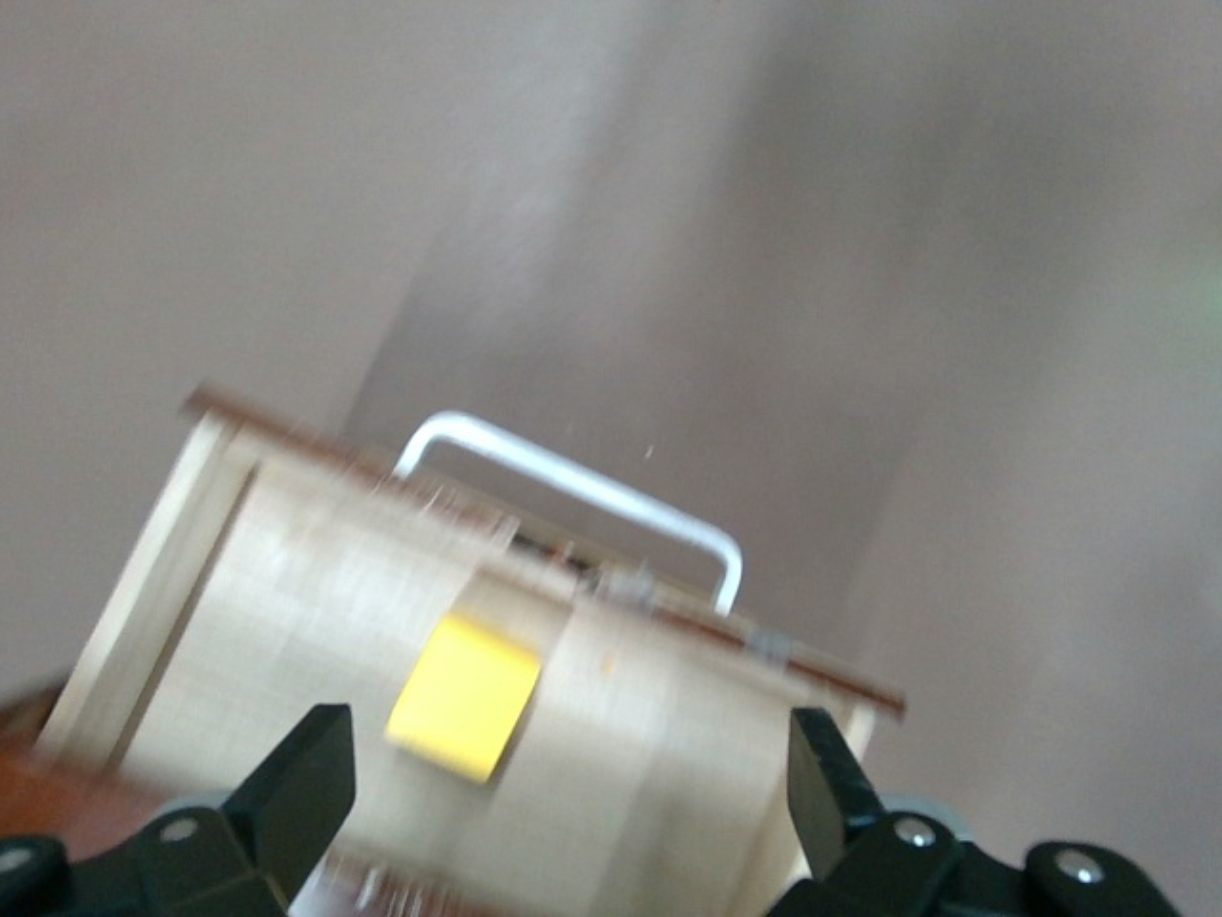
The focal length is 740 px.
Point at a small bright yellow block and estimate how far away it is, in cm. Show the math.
Location: (461, 705)
Edges: (412, 671), (516, 723)
Apparent size = √((516 − 412)² + (723 − 671)²) = 116 px
True size ≈ 4.9 cm
Depth = focal length × true size / apparent size = 740 × 4.9 / 116 = 31.3 cm
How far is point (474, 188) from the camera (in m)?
0.489
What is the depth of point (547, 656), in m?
0.356
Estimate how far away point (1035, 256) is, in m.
0.525
